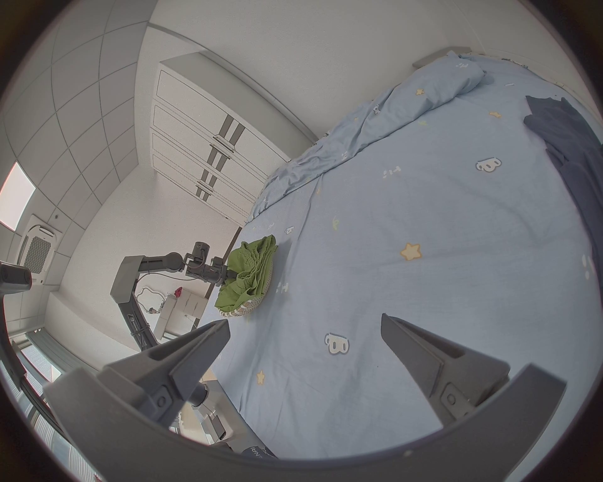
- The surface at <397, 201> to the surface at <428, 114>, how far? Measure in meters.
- about 0.390 m
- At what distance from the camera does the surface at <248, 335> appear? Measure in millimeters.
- about 454 mm
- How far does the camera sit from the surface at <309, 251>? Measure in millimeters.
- about 458 mm
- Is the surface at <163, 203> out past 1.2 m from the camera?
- yes
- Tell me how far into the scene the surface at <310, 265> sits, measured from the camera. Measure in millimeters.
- about 419 mm
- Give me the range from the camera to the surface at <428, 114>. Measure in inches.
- about 14.0 in
